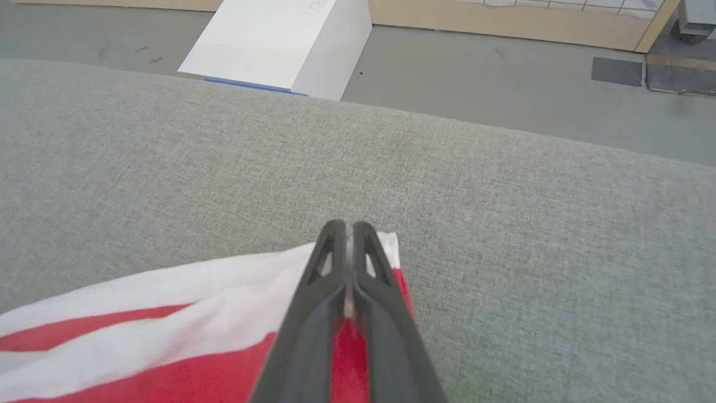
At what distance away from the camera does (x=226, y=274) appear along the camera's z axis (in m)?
0.15

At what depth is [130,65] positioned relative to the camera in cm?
81.8

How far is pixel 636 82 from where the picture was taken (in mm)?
565

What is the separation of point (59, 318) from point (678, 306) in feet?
0.79

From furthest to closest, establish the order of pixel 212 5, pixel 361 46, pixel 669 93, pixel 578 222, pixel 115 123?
pixel 212 5 → pixel 361 46 → pixel 669 93 → pixel 115 123 → pixel 578 222

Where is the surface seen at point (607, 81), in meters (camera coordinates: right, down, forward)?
(0.396, -0.191, 0.575)

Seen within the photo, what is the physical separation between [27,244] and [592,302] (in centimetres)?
27.7

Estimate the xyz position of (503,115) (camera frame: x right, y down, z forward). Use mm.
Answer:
(234, -140, 585)

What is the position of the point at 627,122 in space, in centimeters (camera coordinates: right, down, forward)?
(40.1, -11.8, 54.2)

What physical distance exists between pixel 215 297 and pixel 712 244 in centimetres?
19.1

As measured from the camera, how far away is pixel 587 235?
145 millimetres

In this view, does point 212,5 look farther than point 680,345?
Yes

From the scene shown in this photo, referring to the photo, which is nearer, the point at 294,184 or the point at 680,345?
the point at 680,345

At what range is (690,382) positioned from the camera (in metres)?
0.12

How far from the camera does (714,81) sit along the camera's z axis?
54.3 centimetres

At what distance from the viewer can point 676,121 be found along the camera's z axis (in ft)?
1.74

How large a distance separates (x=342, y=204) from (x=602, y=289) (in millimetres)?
107

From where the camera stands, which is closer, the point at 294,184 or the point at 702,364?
the point at 702,364

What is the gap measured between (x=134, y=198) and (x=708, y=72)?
779mm

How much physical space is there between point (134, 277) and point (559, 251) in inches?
7.16

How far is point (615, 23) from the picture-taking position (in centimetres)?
55.0

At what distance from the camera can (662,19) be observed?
1.710ft

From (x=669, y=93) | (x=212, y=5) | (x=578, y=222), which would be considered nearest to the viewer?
(x=578, y=222)
